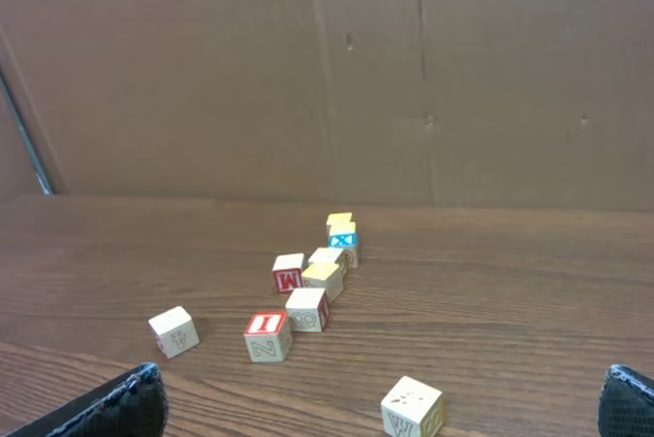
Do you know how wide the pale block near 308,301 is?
3.9 centimetres
